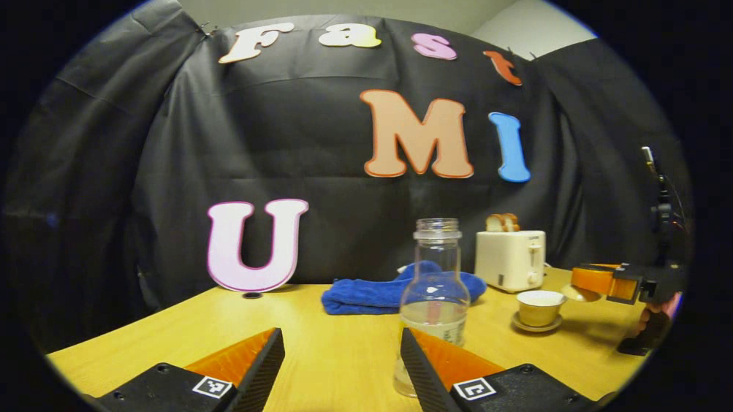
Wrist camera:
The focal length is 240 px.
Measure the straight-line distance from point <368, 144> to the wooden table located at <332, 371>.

69.2 centimeters

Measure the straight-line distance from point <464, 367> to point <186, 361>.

32.4 centimeters

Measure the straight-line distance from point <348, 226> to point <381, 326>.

41.2 centimeters

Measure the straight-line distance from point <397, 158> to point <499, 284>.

51.8 centimeters

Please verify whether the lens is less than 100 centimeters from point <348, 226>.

yes

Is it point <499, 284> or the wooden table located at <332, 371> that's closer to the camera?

the wooden table located at <332, 371>

